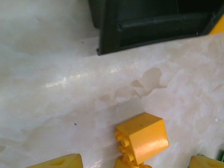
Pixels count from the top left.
- To aim at the black bin at pixel (147,21), where should the TCP go, across and up or down, in mm? Roughly is fine.
- 8 mm right and 63 mm up
- Tell me the along-axis distance from the gripper's tips to the black bin at pixel (147,21). (Unit: mm) Roughly is fine.
- 83 mm
